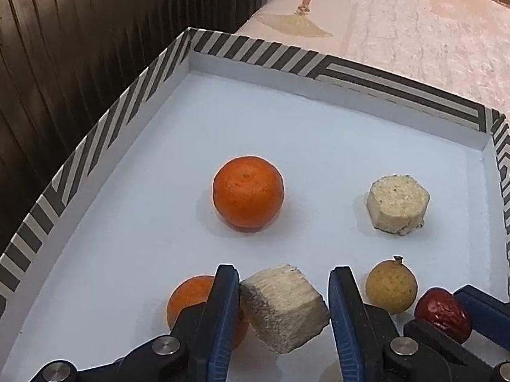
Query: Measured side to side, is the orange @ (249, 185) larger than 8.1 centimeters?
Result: Nope.
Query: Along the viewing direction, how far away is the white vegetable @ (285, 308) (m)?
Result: 0.110 meters.
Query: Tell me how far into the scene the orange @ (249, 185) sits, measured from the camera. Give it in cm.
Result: 16.1 centimeters.
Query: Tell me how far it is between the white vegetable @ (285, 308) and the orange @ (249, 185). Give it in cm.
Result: 6.6 centimeters.
